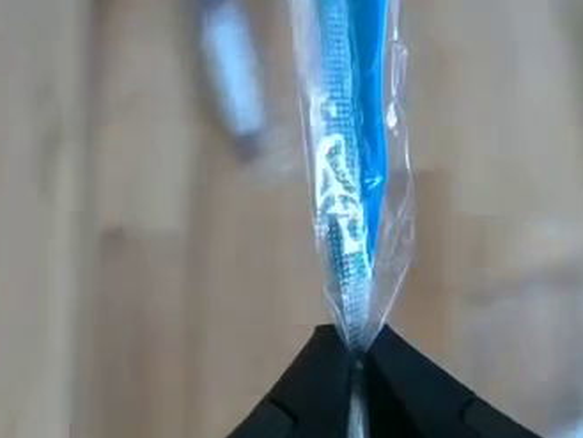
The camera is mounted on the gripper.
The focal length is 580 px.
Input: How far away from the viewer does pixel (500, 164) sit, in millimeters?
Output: About 281 millimetres
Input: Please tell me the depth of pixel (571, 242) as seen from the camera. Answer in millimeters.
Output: About 280 millimetres
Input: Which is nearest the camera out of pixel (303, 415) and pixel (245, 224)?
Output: Pixel (303, 415)
